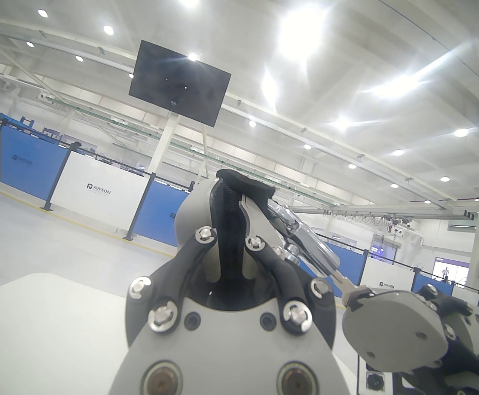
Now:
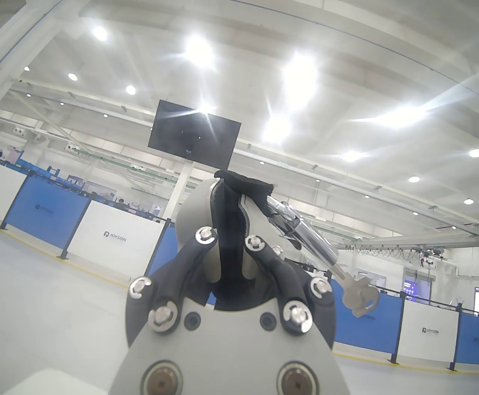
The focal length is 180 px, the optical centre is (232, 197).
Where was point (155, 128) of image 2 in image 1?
[137, 76]
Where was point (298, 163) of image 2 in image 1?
[288, 126]
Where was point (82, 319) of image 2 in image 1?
[71, 262]
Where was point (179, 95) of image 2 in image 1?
[164, 38]
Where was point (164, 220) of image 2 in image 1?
[149, 175]
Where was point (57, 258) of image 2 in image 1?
[40, 209]
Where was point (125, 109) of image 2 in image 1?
[102, 51]
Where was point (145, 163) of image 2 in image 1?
[126, 116]
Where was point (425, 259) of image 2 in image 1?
[393, 226]
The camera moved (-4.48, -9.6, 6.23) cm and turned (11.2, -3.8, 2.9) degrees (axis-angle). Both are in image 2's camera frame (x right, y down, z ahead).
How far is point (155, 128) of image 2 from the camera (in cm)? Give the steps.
In image 1: (137, 76)
Lens distortion: too large to triangulate
Depth by eye ≈ 366.2 cm
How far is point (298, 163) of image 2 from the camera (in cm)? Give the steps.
In image 1: (288, 126)
Lens distortion: small
With the camera's turn undone = (288, 126) rotated by (-11.2, 3.8, -2.9) degrees = (295, 160)
Shift in x = 295 - 298 = -3 px, too small to triangulate
Depth by eye ≈ 474.0 cm
